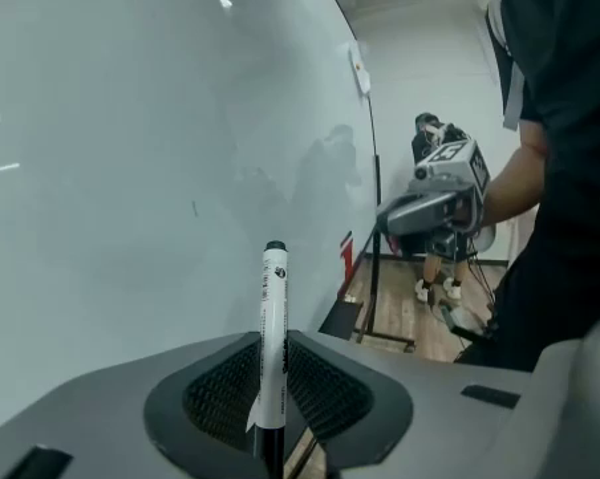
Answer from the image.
### Between the point at x=394, y=224 and the white whiteboard marker seen at x=271, y=344, what's closest to the camera?
white whiteboard marker seen at x=271, y=344

### which one is more distant the point at x=332, y=55 or the point at x=166, y=327
point at x=332, y=55

### what's the real distance the point at x=140, y=146 to the white whiteboard marker seen at x=271, y=344
Give it in cm. Round it.
12

### What's the camera depth reading for the point at x=283, y=262? Give it in cm. Round it.
12

### Estimate the distance from the camera to the point at x=140, y=146. Give it in cm. Round it.
7

### I'd like the distance from the camera to the point at x=340, y=141. Give it in cm. Round it.
37

